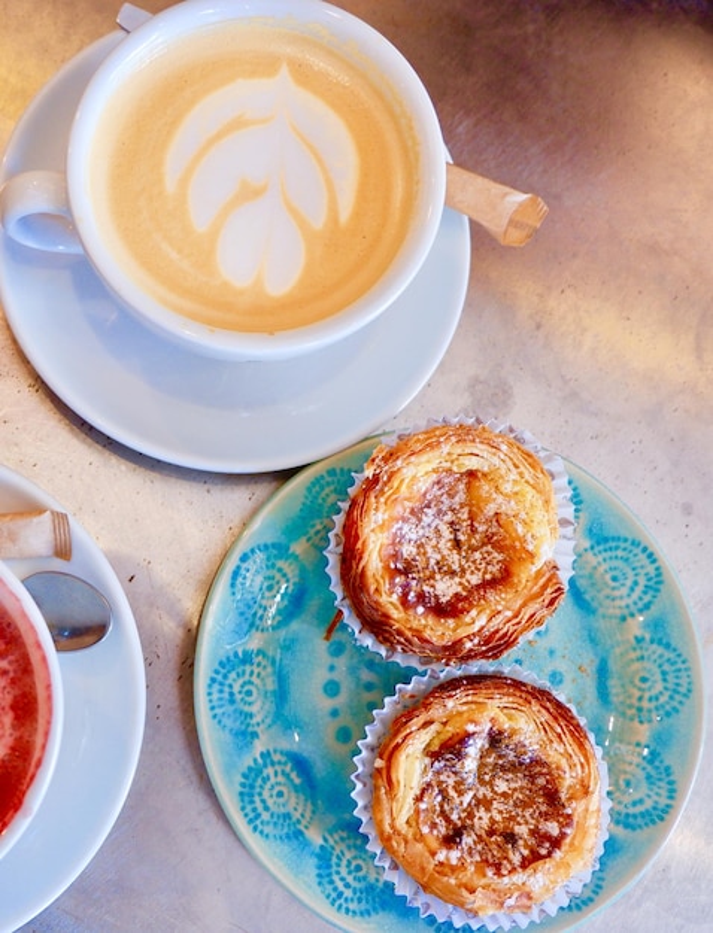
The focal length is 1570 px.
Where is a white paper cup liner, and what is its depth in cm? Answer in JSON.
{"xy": [396, 871], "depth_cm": 50.1}
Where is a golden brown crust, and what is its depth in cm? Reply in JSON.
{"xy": [490, 793], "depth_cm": 50.4}
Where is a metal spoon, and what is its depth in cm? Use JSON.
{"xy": [70, 608], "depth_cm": 47.0}
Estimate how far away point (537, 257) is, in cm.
55.0
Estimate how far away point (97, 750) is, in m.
0.477
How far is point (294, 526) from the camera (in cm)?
50.8
